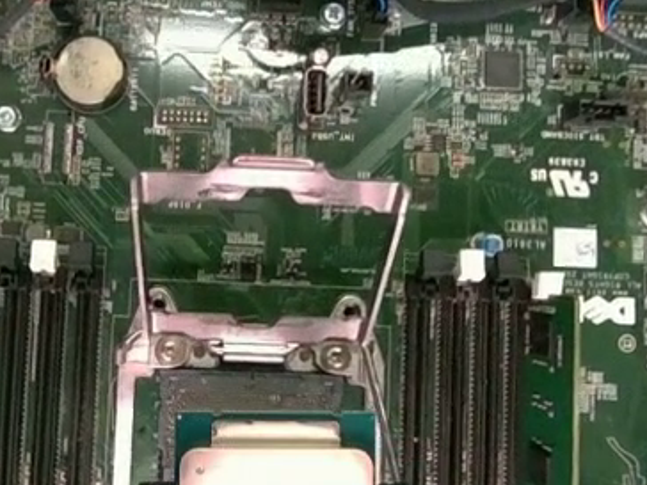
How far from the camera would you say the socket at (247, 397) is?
19.8cm
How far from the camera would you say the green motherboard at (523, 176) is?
21.7cm
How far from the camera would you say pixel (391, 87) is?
21.3cm
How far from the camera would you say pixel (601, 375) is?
21.8cm
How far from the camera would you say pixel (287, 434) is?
16.0cm
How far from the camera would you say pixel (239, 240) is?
20.4cm
